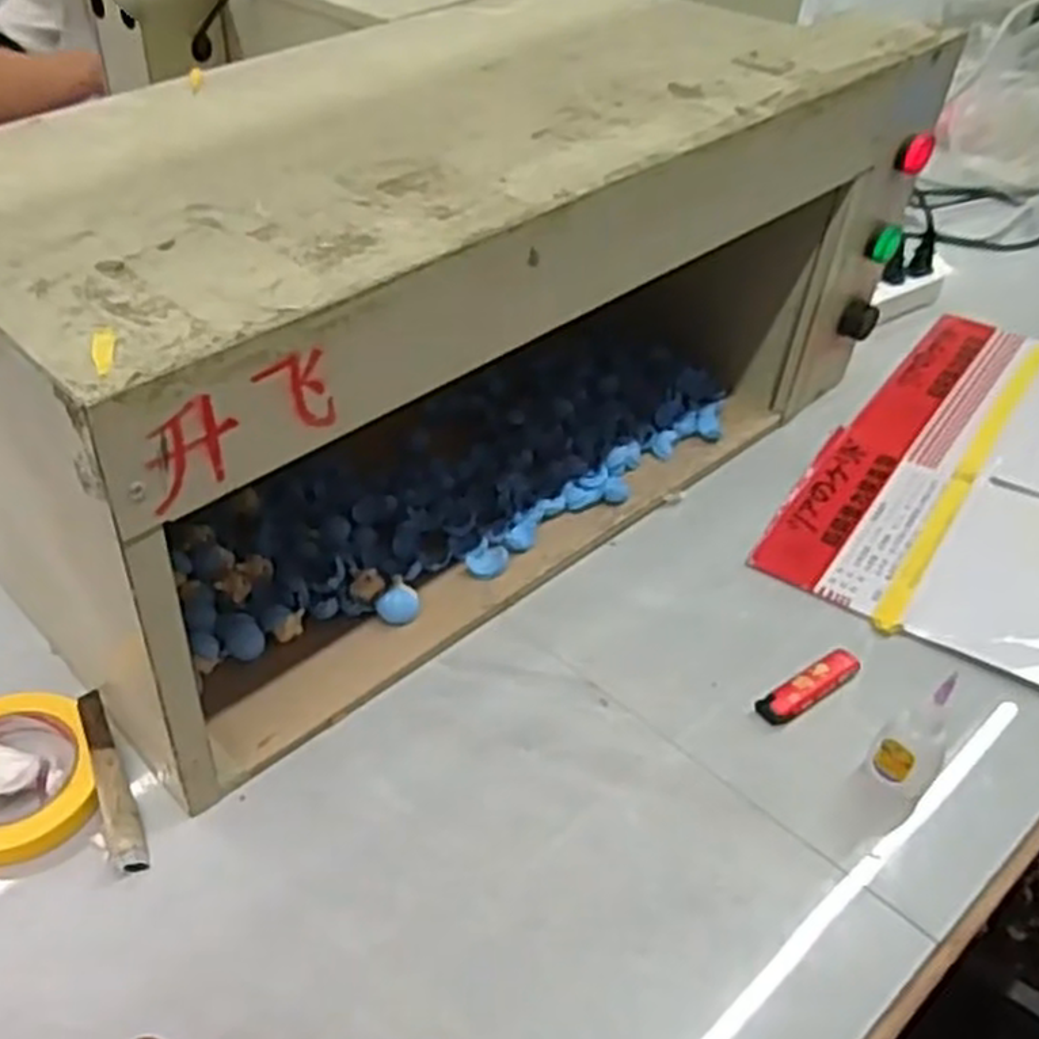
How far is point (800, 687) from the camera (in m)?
0.608
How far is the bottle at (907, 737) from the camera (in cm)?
53.9
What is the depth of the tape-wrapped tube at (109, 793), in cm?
56.9
